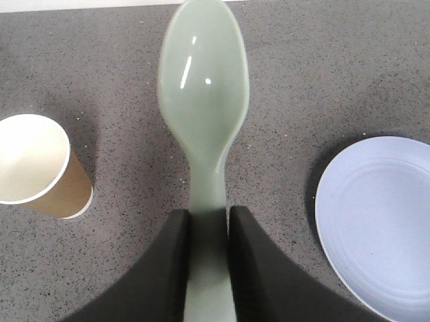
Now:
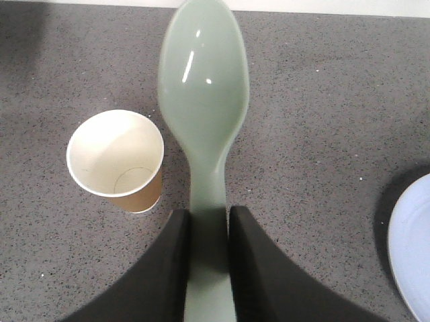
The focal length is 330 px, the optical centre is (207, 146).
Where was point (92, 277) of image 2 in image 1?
[26, 288]
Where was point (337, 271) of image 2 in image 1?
hidden
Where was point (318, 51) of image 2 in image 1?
[245, 38]
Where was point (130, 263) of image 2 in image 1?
[65, 269]
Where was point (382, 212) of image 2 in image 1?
[313, 187]
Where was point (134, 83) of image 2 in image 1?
[61, 87]
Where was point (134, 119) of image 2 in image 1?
[44, 125]
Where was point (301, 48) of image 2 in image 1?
hidden
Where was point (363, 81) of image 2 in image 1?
[290, 62]
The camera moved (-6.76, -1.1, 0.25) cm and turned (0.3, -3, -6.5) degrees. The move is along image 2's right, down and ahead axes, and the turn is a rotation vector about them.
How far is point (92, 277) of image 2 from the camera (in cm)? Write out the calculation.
Match in image 1: (26, 288)
Lens distortion: small
Corrected for the turn = (26, 288) rotated by (-0.3, 3, 6.5) degrees = (33, 266)
Disparity in x = 33 - 92 = -59 px
Pixels from centre = 33 - 207 = -174 px
Depth = (focal length * move right - pixels from centre * move ahead) / disparity = (330 * (-6.76) - (-174) * 0.25) / (-59) = (-2230.8 - (-43.5)) / (-59) = -2187.3 / (-59) = 37.1 cm
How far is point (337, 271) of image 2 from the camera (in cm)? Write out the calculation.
Match in image 1: hidden, so can't triangulate
Depth ~ 38.5 cm
